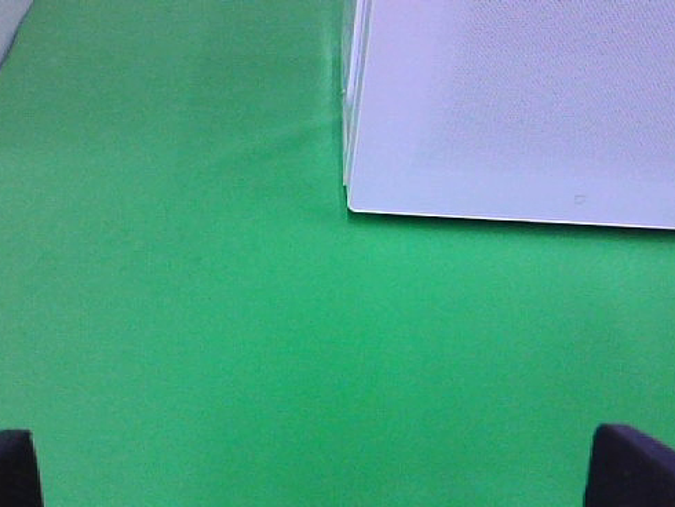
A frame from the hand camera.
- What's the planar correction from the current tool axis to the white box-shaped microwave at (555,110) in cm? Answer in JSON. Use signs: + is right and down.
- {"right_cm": 16.6, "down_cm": -2.8}
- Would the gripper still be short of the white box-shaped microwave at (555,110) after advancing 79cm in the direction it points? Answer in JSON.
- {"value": false}
